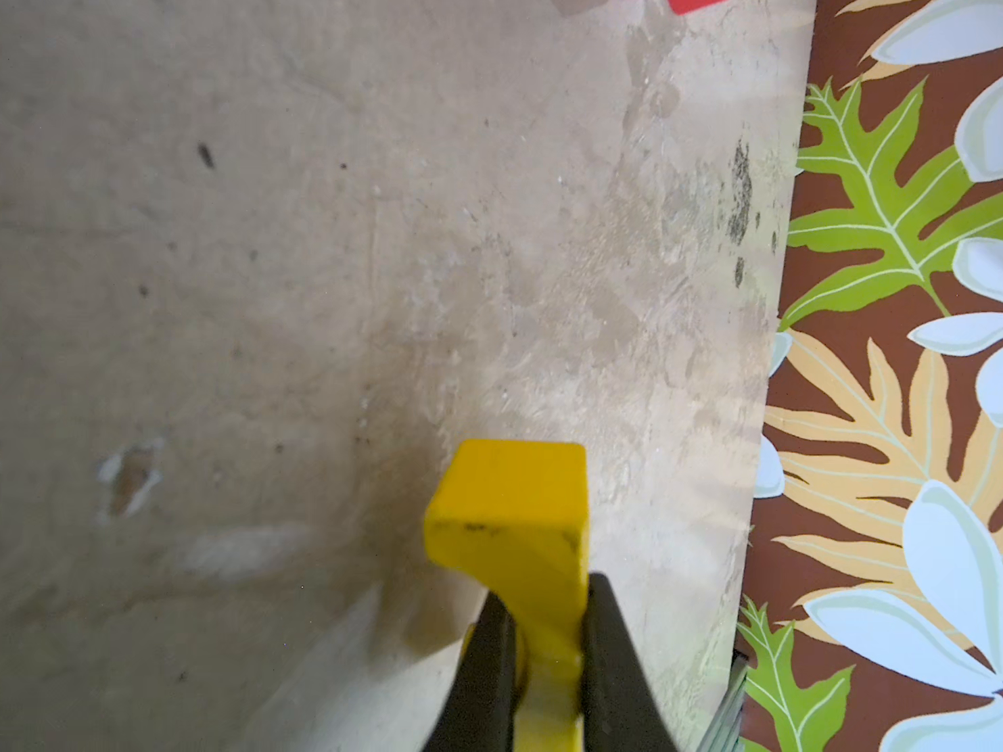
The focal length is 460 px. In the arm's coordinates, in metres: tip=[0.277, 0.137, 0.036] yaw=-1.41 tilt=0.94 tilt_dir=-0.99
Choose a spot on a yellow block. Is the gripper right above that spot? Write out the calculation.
Yellow block: at (512, 502)
Going straight down, the gripper lands at: (442, 552)
Gap right in the picture ≈ -0.011 m (as if seen from straight overhead; perspective puts the point's pixel right of the landing spot)
Gap up in the picture ≈ 0.026 m
Picture right, in the arm's axes = (cos(yaw), sin(yaw)) = (cos(-1.41), sin(-1.41)) = (0.160, -0.987)
Picture up, in the arm's axes = (-sin(yaw), cos(yaw)) = (0.987, 0.160)
Move = gap right × picture right + gap up × picture up = -0.011 × (0.160, -0.987) + 0.026 × (0.987, 0.160) = (0.024, 0.015) m
Goal = tip + move = (0.277, 0.137) + (0.024, 0.015) = (0.301, 0.152) m
Distance to move = √(0.024² + 0.015²) = 0.028 m
Lined up (within 0.02 m)? 0.028 ≥ 0.02, so no
